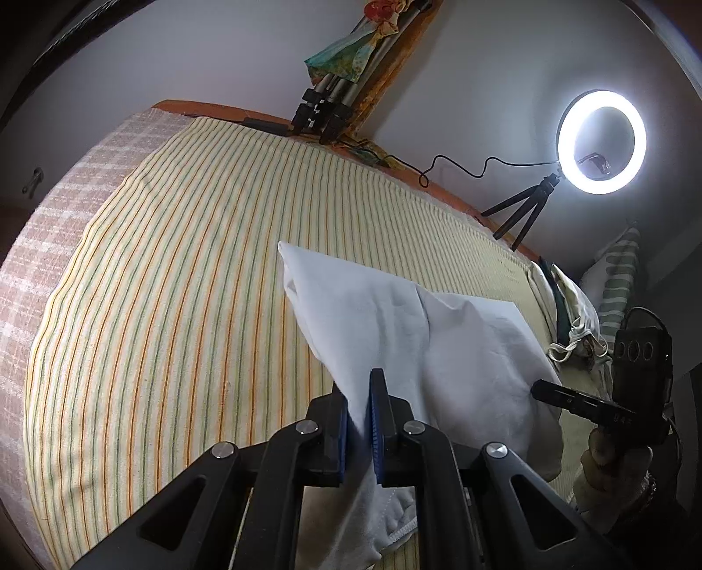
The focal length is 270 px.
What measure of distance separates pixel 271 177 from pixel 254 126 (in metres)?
0.130

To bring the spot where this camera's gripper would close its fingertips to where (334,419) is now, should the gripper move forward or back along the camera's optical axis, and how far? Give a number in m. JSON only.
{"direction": "back", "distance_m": 0.044}

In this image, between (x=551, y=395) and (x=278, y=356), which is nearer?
(x=278, y=356)

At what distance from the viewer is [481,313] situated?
216 millimetres

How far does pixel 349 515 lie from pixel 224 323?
130 mm

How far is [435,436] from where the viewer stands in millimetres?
75

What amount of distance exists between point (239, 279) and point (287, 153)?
0.195 meters

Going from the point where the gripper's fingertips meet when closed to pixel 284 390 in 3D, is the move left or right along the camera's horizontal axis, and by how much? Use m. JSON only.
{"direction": "left", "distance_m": 0.041}

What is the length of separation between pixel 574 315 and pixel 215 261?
1.777 feet

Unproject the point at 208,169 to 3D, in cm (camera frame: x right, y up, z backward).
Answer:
(-14.4, 13.1, -21.4)

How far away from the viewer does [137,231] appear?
0.149 metres

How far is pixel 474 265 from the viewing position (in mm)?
358

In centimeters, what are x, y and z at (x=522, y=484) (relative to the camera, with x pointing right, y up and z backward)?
(4.7, -5.1, -5.0)

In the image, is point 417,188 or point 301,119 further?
point 417,188

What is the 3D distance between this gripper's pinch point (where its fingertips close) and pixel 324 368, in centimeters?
4.7

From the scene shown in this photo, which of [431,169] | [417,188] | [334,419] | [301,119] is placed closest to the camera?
[334,419]

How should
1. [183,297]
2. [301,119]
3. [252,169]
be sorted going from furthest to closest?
[301,119], [252,169], [183,297]

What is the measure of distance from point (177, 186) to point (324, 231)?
0.147 meters

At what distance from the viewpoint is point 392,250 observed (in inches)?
10.78

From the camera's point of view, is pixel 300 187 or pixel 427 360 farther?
pixel 300 187

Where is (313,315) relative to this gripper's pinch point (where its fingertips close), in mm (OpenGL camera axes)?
(-20, 28, -2)

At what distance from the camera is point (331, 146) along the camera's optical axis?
0.361 metres

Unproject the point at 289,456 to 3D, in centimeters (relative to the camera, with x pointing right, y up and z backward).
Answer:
(-1.8, -4.4, -6.5)

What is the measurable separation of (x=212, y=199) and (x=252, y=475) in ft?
0.702

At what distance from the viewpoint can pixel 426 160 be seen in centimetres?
44.5

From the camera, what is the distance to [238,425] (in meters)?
0.128

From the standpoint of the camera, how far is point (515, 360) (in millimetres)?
208
